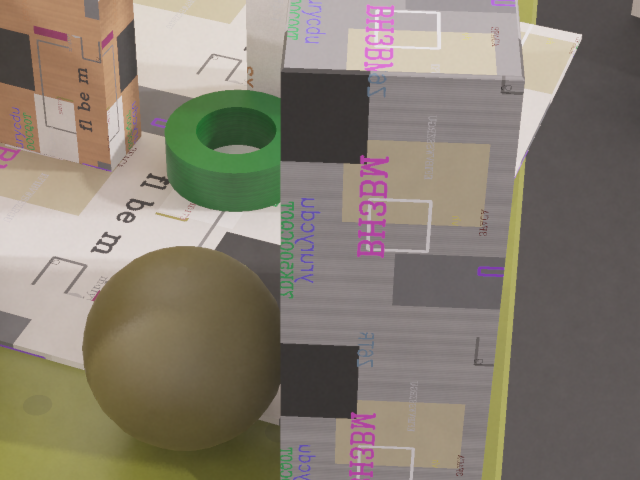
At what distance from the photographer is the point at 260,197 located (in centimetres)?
66.2

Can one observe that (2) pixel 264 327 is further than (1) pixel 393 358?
Yes

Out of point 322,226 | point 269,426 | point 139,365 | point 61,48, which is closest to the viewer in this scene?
point 322,226

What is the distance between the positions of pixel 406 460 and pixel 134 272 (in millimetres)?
112

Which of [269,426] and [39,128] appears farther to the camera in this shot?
[39,128]

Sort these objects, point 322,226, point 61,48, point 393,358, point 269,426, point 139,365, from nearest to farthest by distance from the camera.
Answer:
1. point 322,226
2. point 393,358
3. point 139,365
4. point 269,426
5. point 61,48

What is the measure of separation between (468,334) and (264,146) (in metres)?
0.256

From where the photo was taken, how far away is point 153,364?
52.3 centimetres

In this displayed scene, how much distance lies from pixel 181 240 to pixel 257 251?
0.098 feet

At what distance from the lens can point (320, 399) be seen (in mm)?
471

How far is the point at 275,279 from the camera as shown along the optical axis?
24.94 inches

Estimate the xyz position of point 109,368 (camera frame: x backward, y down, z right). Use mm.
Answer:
(-530, 40, -66)

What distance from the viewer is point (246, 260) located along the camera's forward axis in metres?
0.642

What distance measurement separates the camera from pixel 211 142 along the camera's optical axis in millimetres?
693

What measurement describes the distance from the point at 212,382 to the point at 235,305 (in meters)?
0.025

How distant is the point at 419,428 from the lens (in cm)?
47.7

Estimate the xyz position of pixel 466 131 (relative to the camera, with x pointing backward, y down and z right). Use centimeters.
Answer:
(-41.2, -2.6, 3.6)

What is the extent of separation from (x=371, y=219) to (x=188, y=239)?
230 mm

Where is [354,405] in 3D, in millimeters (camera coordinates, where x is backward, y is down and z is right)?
(-472, 46, 10)

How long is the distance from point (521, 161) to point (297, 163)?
0.289m

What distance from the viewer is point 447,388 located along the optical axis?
0.467m

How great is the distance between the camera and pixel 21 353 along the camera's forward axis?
605 millimetres

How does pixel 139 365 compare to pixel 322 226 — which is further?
pixel 139 365
